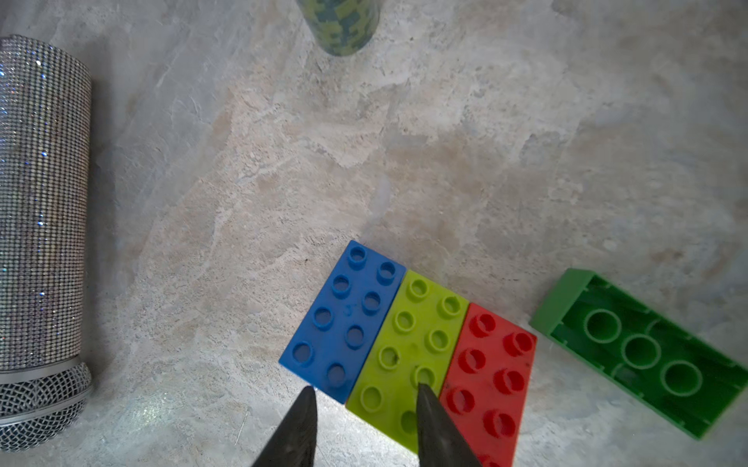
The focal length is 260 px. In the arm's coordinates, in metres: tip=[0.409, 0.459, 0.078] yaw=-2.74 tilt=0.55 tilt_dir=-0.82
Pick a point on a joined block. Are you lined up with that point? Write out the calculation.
Joined block: at (404, 356)
Where the gripper would land: (368, 387)
Gap right in the picture ≈ 0.014 m
Gap up in the picture ≈ 0.009 m
Picture right, in the arm's axes = (cos(yaw), sin(yaw)) = (cos(-2.74), sin(-2.74)) = (-0.920, -0.391)
Picture up, in the arm's axes = (-sin(yaw), cos(yaw)) = (0.391, -0.920)
Move = gap right × picture right + gap up × picture up = 0.014 × (-0.920, -0.391) + 0.009 × (0.391, -0.920) = (-0.009, -0.014) m
Goal = tip + move = (0.409, 0.459) + (-0.009, -0.014) = (0.400, 0.445) m
Length of the move = √((-0.009)² + (-0.014)²) = 0.017 m
Lined up (within 0.02 m)? 0.017 < 0.02, so yes
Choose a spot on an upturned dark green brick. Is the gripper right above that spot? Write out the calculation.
Upturned dark green brick: at (639, 352)
Where the gripper would land: (368, 387)
Gap right in the picture ≈ 0.104 m
Gap up in the picture ≈ 0.014 m
Picture right, in the arm's axes = (cos(yaw), sin(yaw)) = (cos(-2.74), sin(-2.74)) = (-0.920, -0.391)
Picture up, in the arm's axes = (-sin(yaw), cos(yaw)) = (0.391, -0.920)
Move = gap right × picture right + gap up × picture up = 0.104 × (-0.920, -0.391) + 0.014 × (0.391, -0.920) = (-0.090, -0.054) m
Goal = tip + move = (0.409, 0.459) + (-0.090, -0.054) = (0.319, 0.405) m
Length of the move = √((-0.090)² + (-0.054)²) = 0.105 m
Lined up (within 0.02 m)? 0.105 ≥ 0.02, so no
